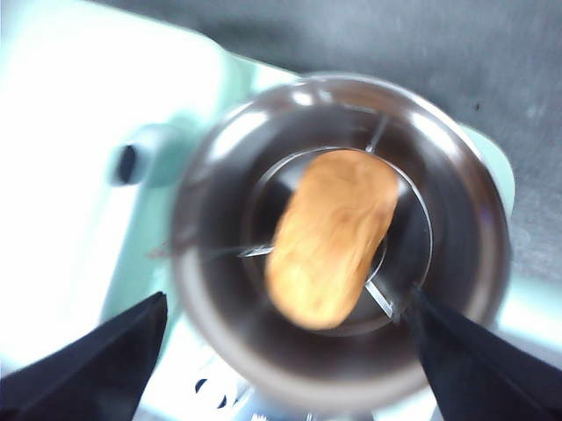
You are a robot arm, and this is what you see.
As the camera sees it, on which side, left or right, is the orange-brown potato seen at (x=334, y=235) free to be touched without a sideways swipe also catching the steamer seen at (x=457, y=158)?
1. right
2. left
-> 2
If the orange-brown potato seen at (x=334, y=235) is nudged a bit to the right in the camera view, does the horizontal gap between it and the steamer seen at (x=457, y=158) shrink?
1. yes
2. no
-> 1
